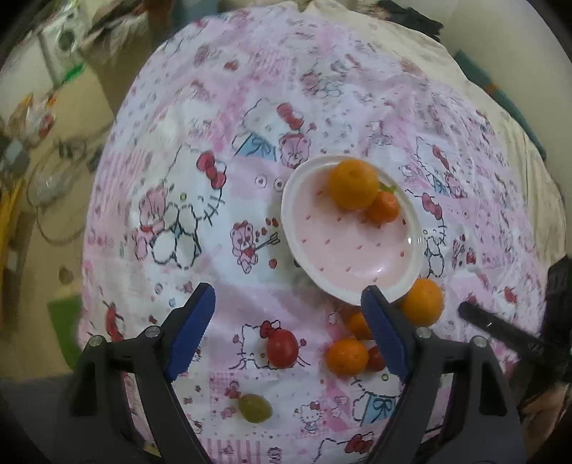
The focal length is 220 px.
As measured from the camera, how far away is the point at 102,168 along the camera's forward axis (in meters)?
0.21

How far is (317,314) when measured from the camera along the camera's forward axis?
0.22 meters

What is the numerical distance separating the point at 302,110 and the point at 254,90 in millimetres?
91

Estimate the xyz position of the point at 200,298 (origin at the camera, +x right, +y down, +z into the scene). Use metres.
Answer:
(-0.041, 0.033, 0.095)

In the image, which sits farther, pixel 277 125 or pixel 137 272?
pixel 277 125

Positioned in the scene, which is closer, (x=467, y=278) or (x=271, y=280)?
(x=271, y=280)

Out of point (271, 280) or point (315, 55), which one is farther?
point (315, 55)

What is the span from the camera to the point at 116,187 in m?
0.23

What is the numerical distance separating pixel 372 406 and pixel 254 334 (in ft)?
0.53

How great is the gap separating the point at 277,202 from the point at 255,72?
270 millimetres

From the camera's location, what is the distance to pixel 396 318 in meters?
0.08

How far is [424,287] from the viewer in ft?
0.71

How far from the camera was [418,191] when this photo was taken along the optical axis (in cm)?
30.7

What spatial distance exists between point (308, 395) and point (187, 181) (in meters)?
0.26

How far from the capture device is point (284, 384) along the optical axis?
0.18 m

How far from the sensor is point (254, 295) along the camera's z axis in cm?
20.5

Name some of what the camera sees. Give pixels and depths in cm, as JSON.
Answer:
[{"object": "small oranges", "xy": [348, 356], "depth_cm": 18.2}, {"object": "tomato", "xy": [281, 348], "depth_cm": 17.8}]

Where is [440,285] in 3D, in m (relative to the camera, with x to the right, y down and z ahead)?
(0.221, 0.081, 0.255)
